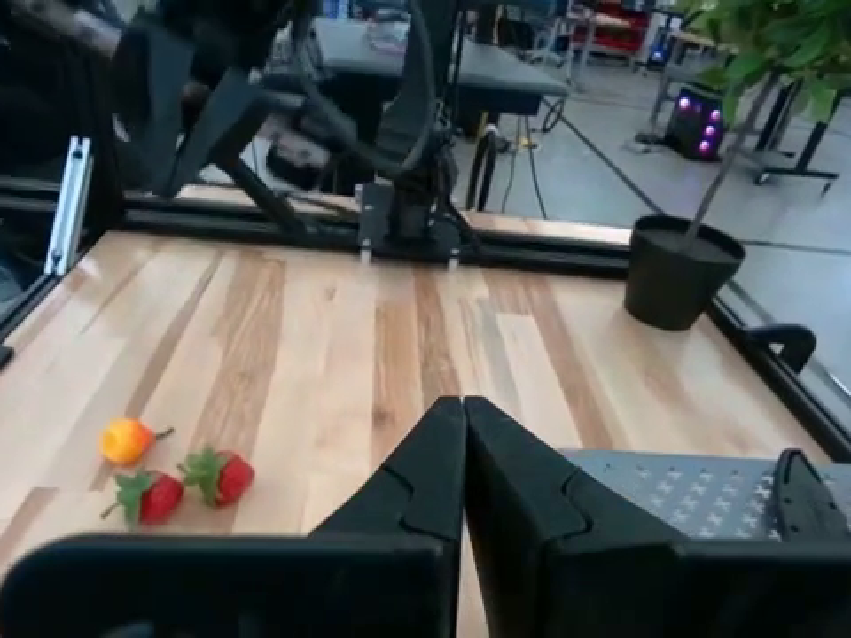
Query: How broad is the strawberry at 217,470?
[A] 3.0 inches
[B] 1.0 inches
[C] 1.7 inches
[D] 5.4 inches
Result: [C] 1.7 inches
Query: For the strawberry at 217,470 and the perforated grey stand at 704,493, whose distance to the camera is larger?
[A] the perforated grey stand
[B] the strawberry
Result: [B] the strawberry
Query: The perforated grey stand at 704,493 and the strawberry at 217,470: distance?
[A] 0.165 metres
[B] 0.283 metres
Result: [B] 0.283 metres
